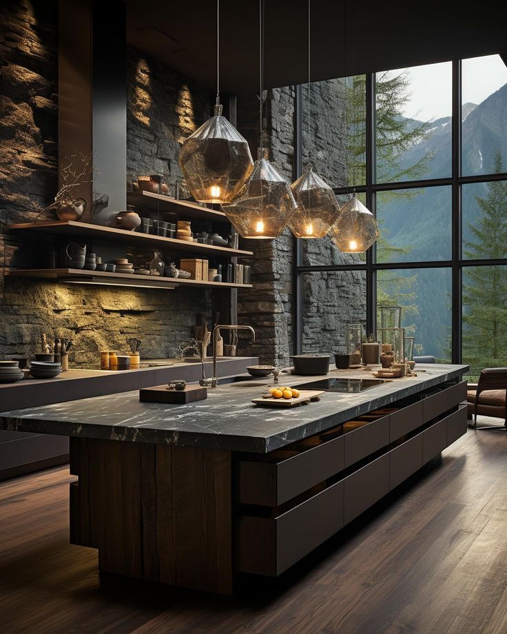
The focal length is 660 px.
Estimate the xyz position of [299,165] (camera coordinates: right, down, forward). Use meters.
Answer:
(0.61, -2.03, 8.83)

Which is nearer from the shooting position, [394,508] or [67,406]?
[67,406]

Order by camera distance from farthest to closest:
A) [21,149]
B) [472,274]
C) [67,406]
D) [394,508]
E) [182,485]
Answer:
[472,274] → [21,149] → [394,508] → [67,406] → [182,485]

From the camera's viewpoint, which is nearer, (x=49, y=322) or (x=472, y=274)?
(x=49, y=322)

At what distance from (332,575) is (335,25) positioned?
16.1ft

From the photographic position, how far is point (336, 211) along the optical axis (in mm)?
4480

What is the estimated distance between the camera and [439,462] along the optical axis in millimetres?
5406

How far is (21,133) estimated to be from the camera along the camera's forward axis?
528cm

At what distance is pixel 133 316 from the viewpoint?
665cm

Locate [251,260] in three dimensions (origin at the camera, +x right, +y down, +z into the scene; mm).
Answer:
(-31, -730, 8555)

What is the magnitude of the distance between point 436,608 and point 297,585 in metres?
0.58

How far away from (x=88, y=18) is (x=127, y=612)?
15.8 feet

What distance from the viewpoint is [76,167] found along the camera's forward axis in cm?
554

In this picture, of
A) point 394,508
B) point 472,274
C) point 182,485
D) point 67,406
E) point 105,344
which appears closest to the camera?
point 182,485

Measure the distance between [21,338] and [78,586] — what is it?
282 cm

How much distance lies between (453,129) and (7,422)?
6963mm

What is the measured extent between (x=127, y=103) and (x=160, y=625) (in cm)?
539

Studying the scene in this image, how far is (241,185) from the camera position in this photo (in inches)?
126

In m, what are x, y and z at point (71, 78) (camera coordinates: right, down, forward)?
(-1.54, -2.02, 5.56)

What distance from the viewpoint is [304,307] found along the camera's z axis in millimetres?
8906

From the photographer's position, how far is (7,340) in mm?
5125

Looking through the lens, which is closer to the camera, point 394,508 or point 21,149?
point 394,508

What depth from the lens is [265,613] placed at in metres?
2.55
